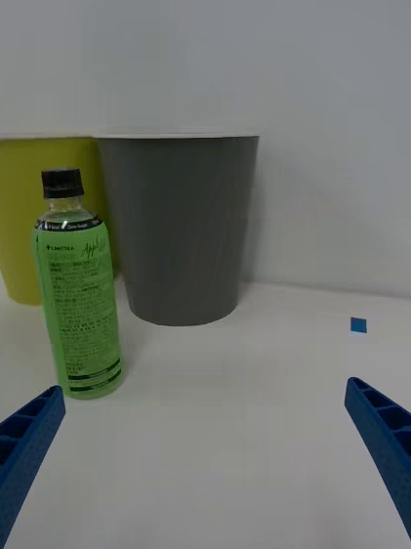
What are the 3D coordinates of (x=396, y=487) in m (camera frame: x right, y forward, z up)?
(0.052, 0.101, -0.057)

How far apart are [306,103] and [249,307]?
285 mm

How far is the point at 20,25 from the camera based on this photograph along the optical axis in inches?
23.07

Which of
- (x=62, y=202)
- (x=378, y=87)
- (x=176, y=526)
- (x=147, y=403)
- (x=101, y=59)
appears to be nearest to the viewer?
(x=176, y=526)

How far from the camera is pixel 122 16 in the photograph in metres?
0.54

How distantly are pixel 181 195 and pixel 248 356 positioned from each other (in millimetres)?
190

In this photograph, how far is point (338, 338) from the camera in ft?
1.51

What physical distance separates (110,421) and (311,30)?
509 mm

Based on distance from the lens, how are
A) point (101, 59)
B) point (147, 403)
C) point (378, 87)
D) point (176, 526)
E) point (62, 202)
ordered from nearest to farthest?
point (176, 526) → point (62, 202) → point (147, 403) → point (378, 87) → point (101, 59)

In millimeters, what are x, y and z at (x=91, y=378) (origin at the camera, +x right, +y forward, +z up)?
(-104, 347, -95)

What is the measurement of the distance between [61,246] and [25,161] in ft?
0.73

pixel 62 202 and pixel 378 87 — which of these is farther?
pixel 378 87

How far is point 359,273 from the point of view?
57.8 cm

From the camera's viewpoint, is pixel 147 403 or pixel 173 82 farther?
pixel 173 82

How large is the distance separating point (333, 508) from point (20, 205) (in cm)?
46.2

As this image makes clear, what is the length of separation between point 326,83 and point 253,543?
1.673 ft

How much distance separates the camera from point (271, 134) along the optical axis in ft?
1.78

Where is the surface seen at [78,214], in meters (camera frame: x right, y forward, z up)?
(-0.102, 0.310, 0.048)

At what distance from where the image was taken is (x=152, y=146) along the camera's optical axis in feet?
1.27

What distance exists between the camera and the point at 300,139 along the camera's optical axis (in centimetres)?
53.4

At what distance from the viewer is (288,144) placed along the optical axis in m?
0.54

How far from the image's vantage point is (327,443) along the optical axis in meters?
0.31

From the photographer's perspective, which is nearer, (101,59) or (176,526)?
(176,526)
